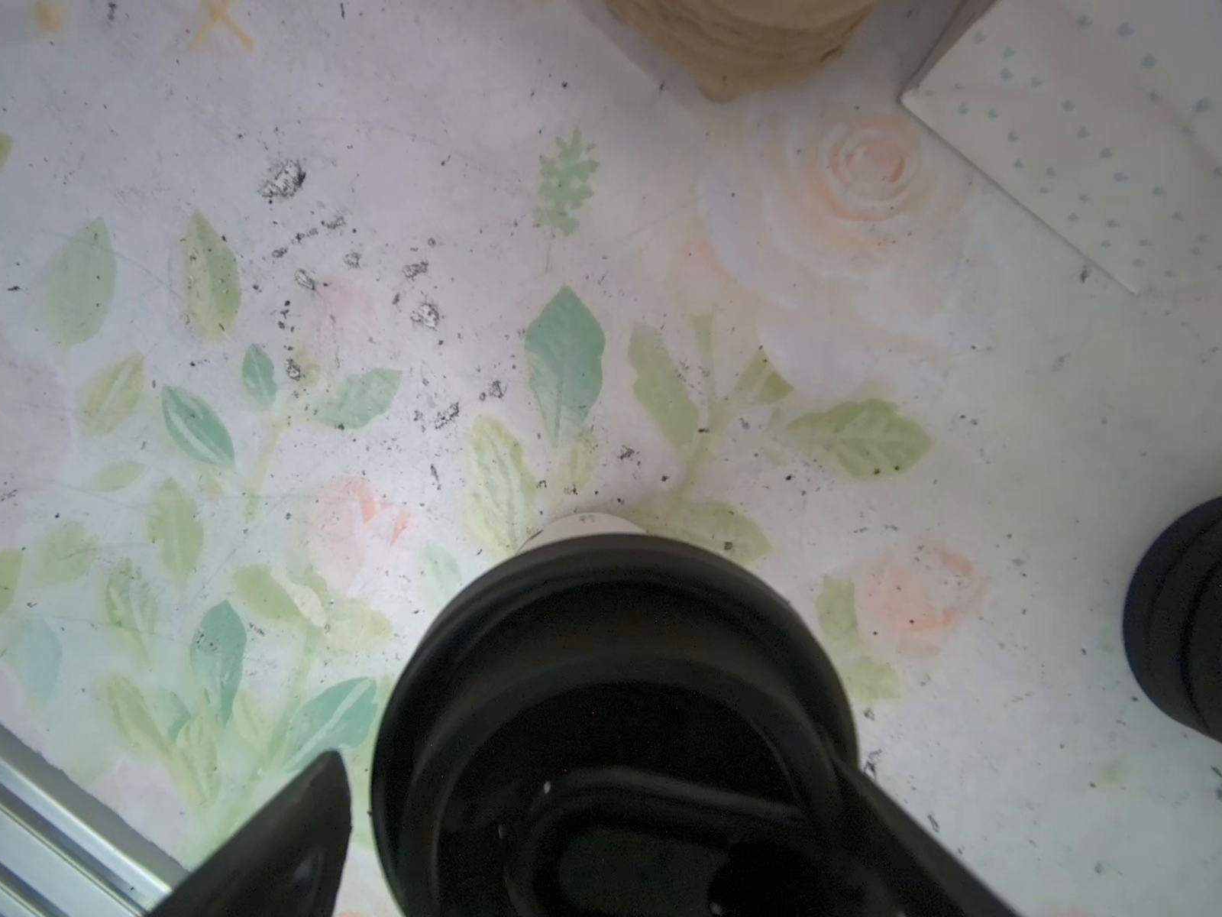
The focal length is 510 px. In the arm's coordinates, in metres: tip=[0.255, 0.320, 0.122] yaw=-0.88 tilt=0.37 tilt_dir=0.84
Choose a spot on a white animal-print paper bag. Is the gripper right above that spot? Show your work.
White animal-print paper bag: pixel (1139, 116)
Spot straight below the gripper: (589, 590)
Error right in the image ~ 0.150 m
Error up in the image ~ 0.138 m
Image right, in the arm's axes = (cos(yaw), sin(yaw)) = (cos(-0.88), sin(-0.88)) = (0.637, -0.771)
Image up, in the arm's axes = (-sin(yaw), cos(yaw)) = (0.771, 0.637)
Move = error right * image right + error up * image up = 0.150 * (0.637, -0.771) + 0.138 * (0.771, 0.637) = (0.202, -0.028) m
Goal = tip + move = (0.255, 0.320) + (0.202, -0.028) = (0.457, 0.292) m
Distance to move = sqrt(0.202**2 + (-0.028)**2) = 0.204 m
Lined up (within 0.02 m)? 0.204 >= 0.02, so no
